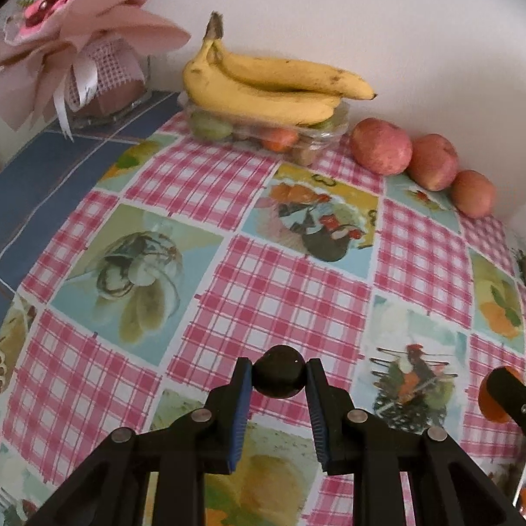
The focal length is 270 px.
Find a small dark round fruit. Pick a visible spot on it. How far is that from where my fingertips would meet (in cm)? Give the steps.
Where the fingertips would meet: pixel (275, 364), depth ≈ 13.1 cm
Small dark round fruit: pixel (280, 371), depth ≈ 11.9 cm
Forward = object depth - fingertip depth = 11.9 - 13.1 = -1.2 cm
Right of the fingertips ≈ 0.2 cm
Down from the fingertips ≈ 0.1 cm
Distance = √(forward² + right² + down²) = √((-1.2)² + 0.2² + 0.1²) = 1.2 cm
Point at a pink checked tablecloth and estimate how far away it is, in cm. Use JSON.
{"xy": [280, 293], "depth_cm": 20.1}
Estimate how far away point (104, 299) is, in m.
0.174
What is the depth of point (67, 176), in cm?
22.2
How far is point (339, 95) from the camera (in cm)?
23.9
